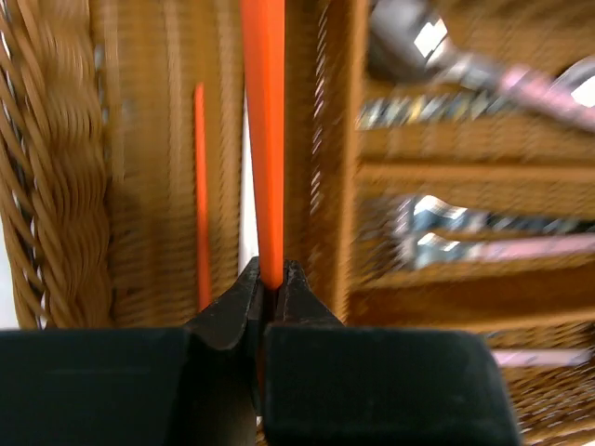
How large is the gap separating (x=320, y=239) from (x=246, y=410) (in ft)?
0.390

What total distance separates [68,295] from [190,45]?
12.6 centimetres

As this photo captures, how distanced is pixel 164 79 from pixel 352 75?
0.092 metres

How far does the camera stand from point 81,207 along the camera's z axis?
15.4cm

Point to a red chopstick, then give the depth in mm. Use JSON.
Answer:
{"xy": [264, 139], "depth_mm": 79}

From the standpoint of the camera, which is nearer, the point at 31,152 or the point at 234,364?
the point at 234,364

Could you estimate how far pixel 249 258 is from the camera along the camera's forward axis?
20.8cm

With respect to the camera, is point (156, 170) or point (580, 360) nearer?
point (156, 170)

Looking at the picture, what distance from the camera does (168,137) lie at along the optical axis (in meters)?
0.184

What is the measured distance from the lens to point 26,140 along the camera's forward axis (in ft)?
0.408

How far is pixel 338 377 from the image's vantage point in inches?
1.25

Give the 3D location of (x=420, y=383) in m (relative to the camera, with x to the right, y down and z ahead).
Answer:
(0.011, 0.014, 0.031)

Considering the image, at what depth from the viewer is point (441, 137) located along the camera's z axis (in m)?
0.227

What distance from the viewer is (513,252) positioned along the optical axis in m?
0.258

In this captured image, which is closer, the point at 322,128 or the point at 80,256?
the point at 80,256

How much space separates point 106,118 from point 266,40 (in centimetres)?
13.6

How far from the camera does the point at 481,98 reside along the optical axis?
0.217m

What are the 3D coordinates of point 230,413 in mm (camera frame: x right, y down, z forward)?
(-11, 34, 65)
